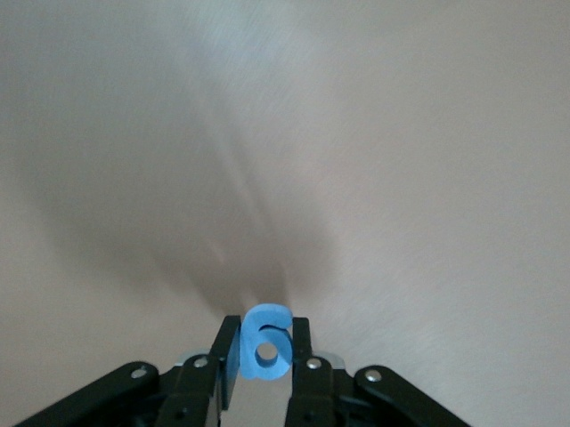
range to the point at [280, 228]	17.5 cm
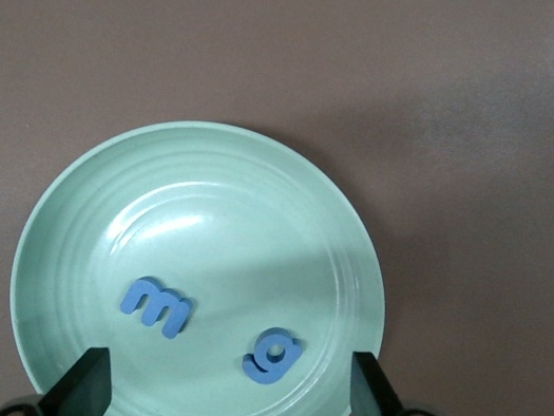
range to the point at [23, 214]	23.4 cm
